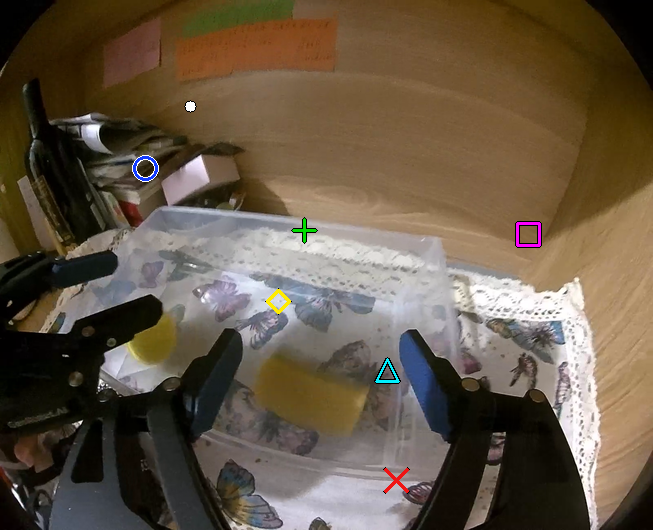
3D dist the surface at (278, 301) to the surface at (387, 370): 0.11m
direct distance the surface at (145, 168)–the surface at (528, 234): 0.49m
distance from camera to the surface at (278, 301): 0.22m
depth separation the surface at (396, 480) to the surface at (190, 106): 0.12m
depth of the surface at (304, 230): 0.19m
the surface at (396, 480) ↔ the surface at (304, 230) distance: 0.20m
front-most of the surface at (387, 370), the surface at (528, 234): the surface at (387, 370)
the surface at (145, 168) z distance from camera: 0.22m
